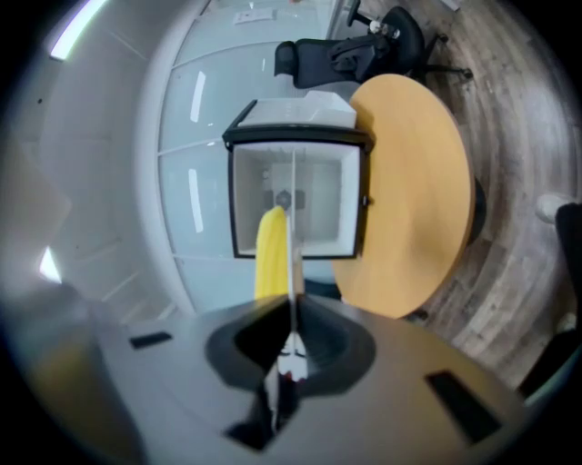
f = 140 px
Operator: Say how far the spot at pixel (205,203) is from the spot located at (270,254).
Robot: 119.4 cm
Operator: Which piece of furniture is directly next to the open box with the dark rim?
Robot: A round-edged table
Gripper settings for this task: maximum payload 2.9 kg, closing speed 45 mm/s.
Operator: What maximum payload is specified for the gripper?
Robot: The specified maximum payload is 2.9 kg.
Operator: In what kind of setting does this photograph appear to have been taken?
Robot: An indoor office-like room
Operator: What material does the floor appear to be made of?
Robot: Wood or wood-effect planks
